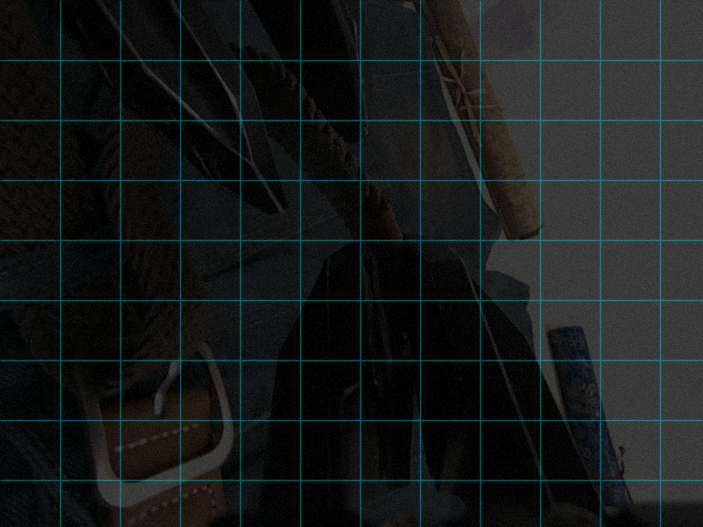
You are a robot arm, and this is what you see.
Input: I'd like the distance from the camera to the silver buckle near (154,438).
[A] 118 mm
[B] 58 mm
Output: [A] 118 mm
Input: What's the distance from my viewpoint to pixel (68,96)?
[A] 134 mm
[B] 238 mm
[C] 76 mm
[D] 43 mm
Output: [A] 134 mm
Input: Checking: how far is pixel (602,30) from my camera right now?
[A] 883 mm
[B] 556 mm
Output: [B] 556 mm
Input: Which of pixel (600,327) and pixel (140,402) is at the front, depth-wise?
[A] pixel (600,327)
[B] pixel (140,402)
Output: [B] pixel (140,402)
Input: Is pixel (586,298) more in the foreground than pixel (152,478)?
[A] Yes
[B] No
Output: [B] No
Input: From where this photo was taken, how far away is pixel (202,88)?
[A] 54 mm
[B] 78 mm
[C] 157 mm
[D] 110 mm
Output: [B] 78 mm
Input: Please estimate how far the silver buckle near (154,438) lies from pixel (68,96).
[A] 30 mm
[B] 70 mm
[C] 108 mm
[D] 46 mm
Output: [C] 108 mm
